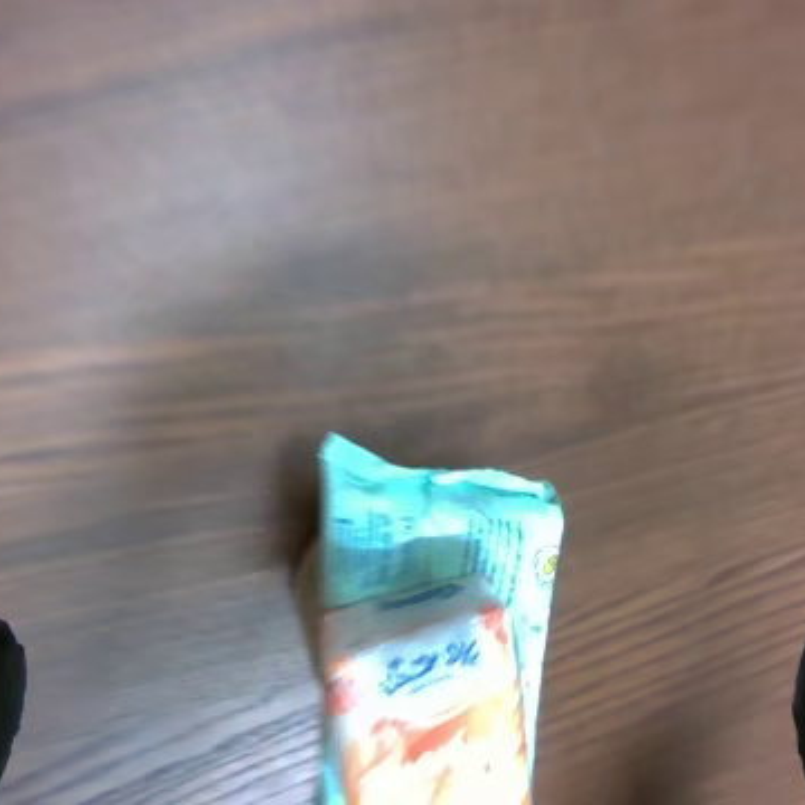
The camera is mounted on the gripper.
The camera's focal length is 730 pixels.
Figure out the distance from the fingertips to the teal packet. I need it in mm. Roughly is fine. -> 121mm
